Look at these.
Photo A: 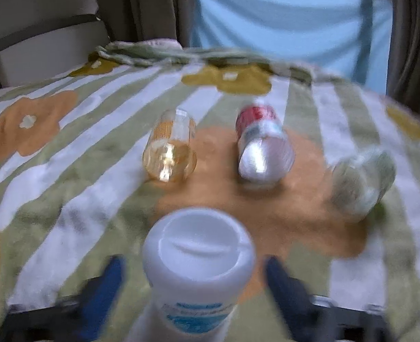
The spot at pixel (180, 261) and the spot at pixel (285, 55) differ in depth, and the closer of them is the spot at pixel (180, 261).
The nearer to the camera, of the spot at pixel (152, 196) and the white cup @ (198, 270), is the white cup @ (198, 270).
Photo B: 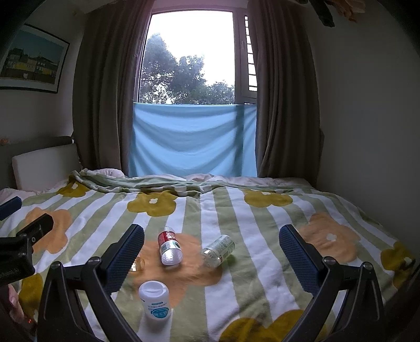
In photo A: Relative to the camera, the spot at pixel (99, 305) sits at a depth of 68 mm.
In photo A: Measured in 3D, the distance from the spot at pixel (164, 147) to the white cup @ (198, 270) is 158 mm.
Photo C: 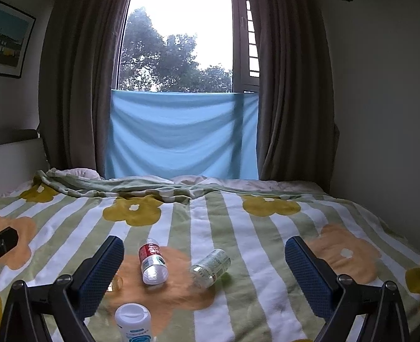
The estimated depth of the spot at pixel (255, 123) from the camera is 1299 mm.
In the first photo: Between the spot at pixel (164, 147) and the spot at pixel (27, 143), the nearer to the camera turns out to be the spot at pixel (164, 147).
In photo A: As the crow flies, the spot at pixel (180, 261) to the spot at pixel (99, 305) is 44 mm.
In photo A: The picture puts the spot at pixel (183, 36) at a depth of 938 mm.
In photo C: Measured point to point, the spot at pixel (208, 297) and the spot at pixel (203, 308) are 35 mm apart.
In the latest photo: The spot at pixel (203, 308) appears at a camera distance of 315 mm.
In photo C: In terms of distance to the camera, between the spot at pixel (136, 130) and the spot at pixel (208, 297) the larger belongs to the spot at pixel (136, 130).
